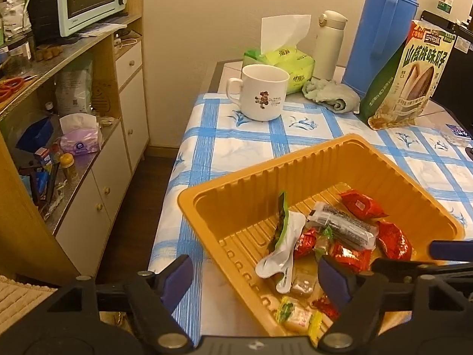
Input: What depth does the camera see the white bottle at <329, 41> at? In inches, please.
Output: 24.6 in
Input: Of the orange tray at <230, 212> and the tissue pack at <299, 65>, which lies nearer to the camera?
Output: The orange tray
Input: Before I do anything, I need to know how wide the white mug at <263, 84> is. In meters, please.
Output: 0.103 m
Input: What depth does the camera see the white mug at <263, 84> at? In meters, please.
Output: 0.435 m
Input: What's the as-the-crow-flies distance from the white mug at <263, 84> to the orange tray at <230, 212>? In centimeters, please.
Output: 24.1 cm
